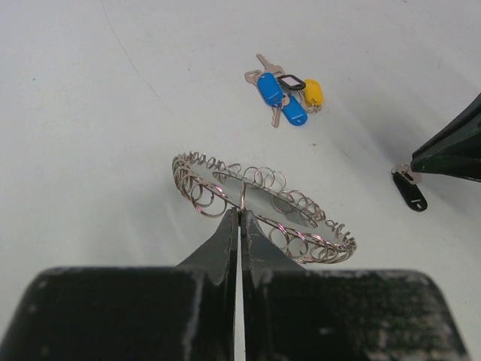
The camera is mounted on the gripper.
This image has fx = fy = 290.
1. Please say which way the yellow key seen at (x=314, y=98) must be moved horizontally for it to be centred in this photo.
Left.
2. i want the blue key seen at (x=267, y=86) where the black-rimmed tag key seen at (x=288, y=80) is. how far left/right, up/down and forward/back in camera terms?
Right by 26mm, up by 11mm, forward by 12mm.
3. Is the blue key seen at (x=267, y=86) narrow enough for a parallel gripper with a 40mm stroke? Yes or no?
Yes.
